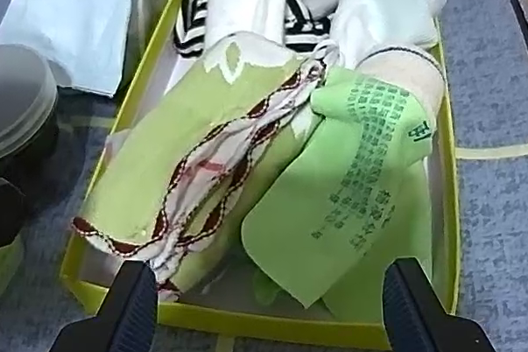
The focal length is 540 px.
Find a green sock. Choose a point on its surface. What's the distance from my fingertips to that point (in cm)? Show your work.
Where the fingertips would meet: pixel (270, 281), depth ~ 12.9 cm
Green sock: pixel (328, 207), depth ~ 20.2 cm
Forward = object depth - fingertip depth = 20.2 - 12.9 = 7.3 cm
Right of the fingertips ~ 2.3 cm
Down from the fingertips ~ -0.8 cm
Straight-line distance = sqrt(forward**2 + right**2 + down**2) = sqrt(7.3**2 + 2.3**2 + (-0.8)**2) = 7.7 cm
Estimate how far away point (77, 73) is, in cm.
26.9
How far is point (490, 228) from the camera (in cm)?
23.6
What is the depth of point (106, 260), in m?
0.222
